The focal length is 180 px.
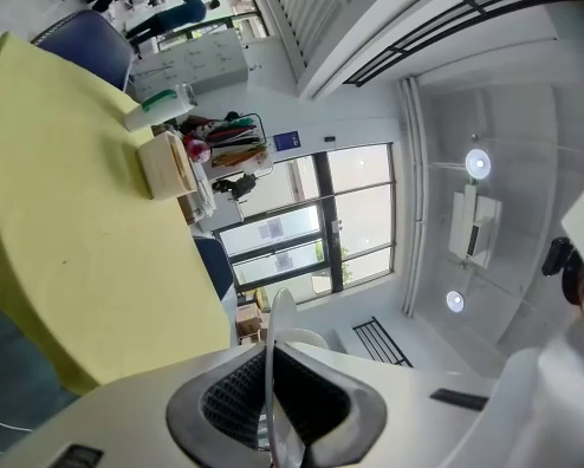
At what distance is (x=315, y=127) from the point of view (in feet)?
10.533

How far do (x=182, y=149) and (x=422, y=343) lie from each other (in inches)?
240.65

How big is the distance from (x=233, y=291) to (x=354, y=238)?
10.422ft

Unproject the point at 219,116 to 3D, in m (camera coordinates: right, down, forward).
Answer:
(-1.192, -2.083, 2.708)

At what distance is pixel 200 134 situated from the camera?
90.65 inches

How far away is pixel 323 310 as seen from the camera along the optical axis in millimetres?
4470

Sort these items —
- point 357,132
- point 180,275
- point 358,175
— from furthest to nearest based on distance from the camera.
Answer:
point 358,175, point 357,132, point 180,275

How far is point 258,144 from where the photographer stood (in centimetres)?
270.1

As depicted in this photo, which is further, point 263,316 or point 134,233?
point 263,316

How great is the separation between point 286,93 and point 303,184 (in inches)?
70.38

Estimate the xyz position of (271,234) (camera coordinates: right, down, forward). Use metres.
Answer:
(-0.450, 0.008, 3.913)

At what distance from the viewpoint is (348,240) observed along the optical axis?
4398 millimetres

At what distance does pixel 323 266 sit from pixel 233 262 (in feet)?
7.167

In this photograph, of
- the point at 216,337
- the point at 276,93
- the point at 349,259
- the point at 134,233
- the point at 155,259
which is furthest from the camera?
the point at 349,259

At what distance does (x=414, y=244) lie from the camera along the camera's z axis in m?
4.291

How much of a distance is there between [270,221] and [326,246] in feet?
4.843

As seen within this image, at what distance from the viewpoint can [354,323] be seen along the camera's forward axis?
4.910m

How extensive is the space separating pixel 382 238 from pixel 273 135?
367.7cm

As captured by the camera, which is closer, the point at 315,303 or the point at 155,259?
the point at 155,259

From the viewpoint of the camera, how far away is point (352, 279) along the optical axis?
15.782ft

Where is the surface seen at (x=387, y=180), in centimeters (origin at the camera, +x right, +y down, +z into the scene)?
(235.2, -135.1, 422.4)

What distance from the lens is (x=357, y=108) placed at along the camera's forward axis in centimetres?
326.7

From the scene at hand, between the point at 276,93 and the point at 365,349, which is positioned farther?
the point at 365,349
